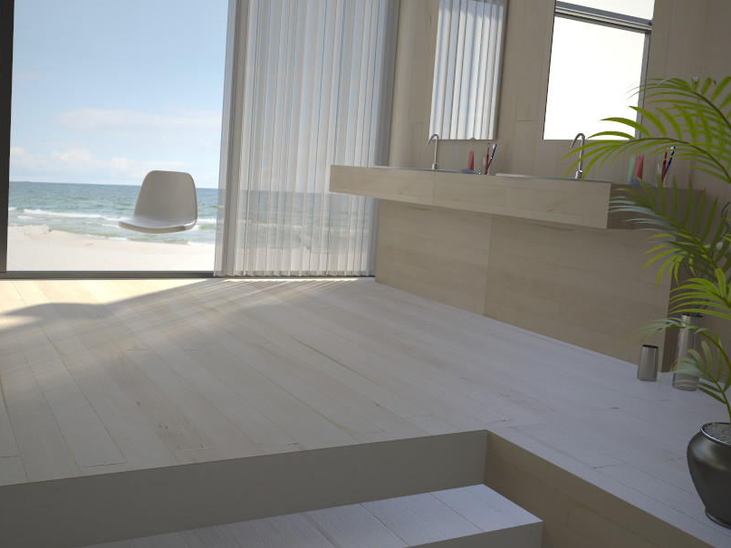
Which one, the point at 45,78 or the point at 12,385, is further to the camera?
the point at 45,78

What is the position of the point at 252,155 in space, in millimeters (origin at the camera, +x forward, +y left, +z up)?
(5054, 720, 755)

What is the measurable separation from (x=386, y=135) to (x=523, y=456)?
11.3 ft

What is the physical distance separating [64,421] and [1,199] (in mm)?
2623

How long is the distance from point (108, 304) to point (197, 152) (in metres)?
11.3

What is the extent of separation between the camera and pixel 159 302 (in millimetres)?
4166

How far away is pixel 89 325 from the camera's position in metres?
3.49

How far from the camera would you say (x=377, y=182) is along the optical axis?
4.68m

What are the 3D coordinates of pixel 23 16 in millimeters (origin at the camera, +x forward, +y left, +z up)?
(13484, 5893, 4426)

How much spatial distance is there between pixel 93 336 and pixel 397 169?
1.95 meters

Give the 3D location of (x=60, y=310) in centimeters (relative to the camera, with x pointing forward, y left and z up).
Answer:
(377, 145, -17)

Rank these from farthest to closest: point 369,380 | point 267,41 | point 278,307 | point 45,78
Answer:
point 45,78 > point 267,41 > point 278,307 > point 369,380

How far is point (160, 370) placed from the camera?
286cm

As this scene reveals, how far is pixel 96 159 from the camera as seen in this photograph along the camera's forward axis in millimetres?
14326

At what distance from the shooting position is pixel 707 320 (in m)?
3.38

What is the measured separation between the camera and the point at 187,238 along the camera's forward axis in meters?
15.1

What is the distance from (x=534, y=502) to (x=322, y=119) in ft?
11.3

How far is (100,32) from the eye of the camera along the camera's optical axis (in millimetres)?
14021

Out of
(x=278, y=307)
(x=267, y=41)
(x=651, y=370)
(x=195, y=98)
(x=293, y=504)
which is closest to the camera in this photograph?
(x=293, y=504)

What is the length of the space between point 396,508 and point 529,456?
406 mm

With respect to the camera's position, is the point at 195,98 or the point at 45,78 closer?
the point at 45,78

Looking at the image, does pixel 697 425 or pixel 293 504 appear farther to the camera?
pixel 697 425

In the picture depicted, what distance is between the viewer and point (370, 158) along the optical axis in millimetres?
5455
